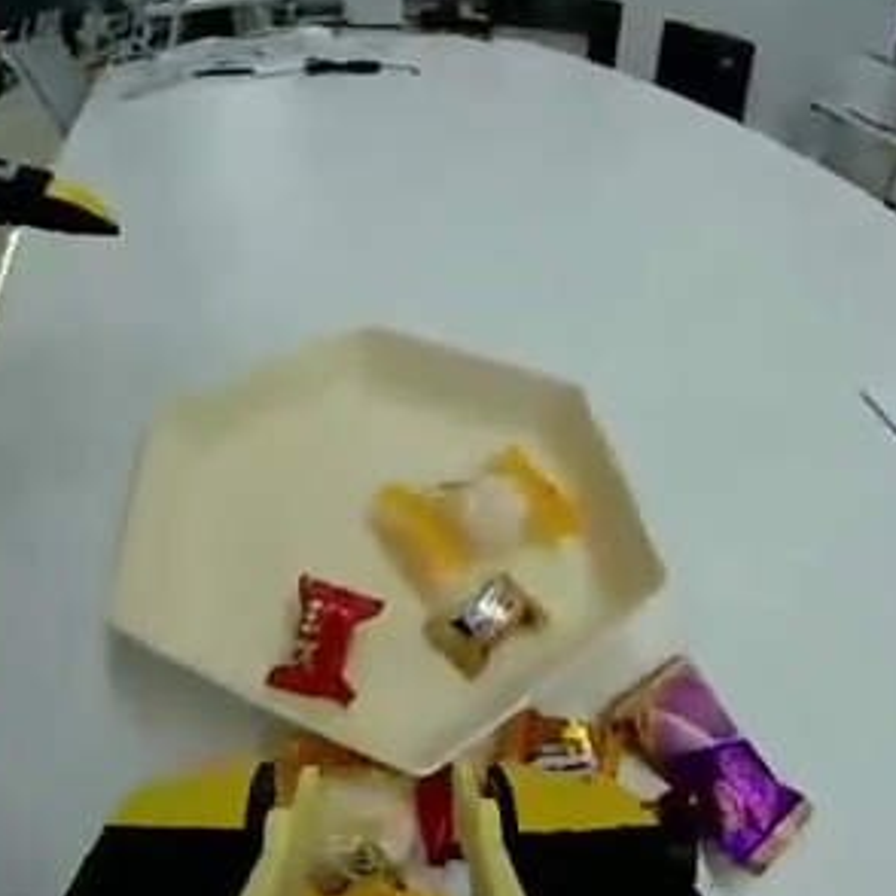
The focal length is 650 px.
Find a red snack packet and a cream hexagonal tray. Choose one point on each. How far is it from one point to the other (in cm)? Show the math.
Red snack packet: pixel (330, 608), depth ~ 22.2 cm
Cream hexagonal tray: pixel (263, 467), depth ~ 29.2 cm
Gap in the image plane ~ 6.3 cm
Depth gap = 29.2 - 22.2 = 7.0 cm
Straight-line distance = sqrt(gap in the image plane**2 + depth gap**2) = sqrt(6.3**2 + 7.0**2) = 9.4 cm
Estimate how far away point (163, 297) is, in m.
0.41
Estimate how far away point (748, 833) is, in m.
0.17
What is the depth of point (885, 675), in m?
0.22
